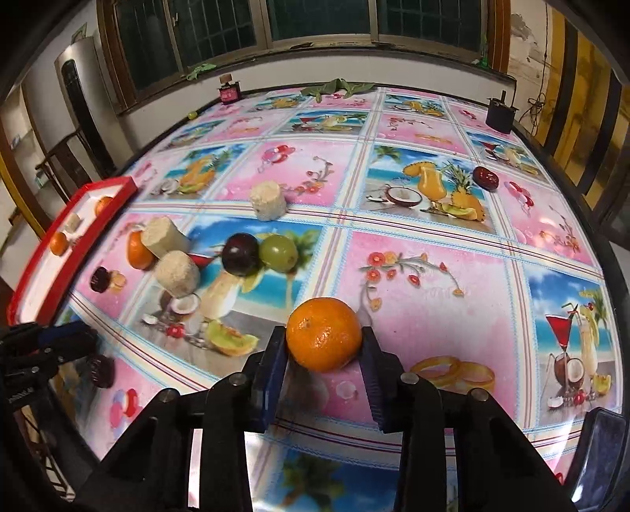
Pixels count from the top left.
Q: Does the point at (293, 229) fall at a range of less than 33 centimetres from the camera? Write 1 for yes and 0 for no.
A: 1
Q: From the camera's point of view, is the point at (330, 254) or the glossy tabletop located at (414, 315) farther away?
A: The point at (330, 254).
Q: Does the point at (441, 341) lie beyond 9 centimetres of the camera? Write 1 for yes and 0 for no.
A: 1
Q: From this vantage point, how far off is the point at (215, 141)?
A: 33.4 centimetres.
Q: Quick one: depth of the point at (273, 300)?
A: 15.2 centimetres.
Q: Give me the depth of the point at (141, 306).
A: 15.5 centimetres.
